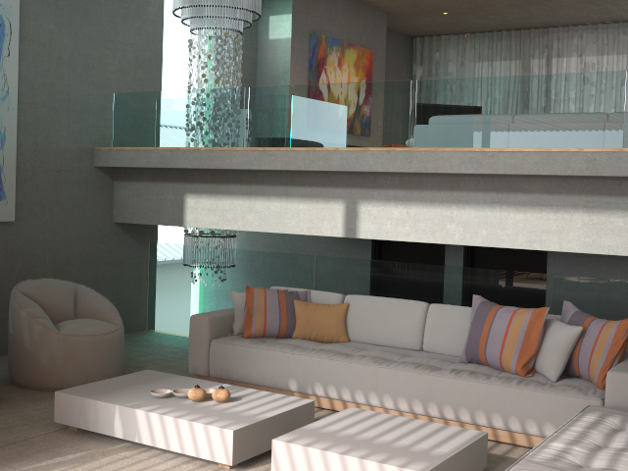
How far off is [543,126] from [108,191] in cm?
453

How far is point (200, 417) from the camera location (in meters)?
5.13

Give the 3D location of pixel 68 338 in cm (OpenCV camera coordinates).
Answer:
(-189, 79, 663)

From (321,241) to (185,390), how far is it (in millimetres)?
4191

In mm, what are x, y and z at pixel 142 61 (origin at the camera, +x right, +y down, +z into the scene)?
(-1853, -1879, 9248)

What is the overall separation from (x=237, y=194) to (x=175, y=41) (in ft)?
8.77

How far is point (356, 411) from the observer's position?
17.8ft

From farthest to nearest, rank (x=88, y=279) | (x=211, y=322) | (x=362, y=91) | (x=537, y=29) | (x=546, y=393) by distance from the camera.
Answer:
(x=537, y=29)
(x=88, y=279)
(x=362, y=91)
(x=211, y=322)
(x=546, y=393)

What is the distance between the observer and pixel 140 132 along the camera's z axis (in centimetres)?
866

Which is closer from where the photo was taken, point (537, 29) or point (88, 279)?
point (88, 279)

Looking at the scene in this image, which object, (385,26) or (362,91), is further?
(385,26)

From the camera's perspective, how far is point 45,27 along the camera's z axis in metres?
8.07

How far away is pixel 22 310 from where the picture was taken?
21.9ft

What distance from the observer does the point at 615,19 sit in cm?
1308

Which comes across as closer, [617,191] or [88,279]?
[617,191]

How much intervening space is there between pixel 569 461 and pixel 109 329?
13.2 ft

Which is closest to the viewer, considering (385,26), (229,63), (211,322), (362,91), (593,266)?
(211,322)

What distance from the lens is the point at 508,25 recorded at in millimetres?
13746

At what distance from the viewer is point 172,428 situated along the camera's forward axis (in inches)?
201

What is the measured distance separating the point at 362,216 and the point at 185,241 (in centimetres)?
291

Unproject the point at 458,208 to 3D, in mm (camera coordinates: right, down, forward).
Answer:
(1172, -220, 7052)

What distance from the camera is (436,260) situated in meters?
9.11

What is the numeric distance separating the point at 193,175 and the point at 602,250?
3.91m
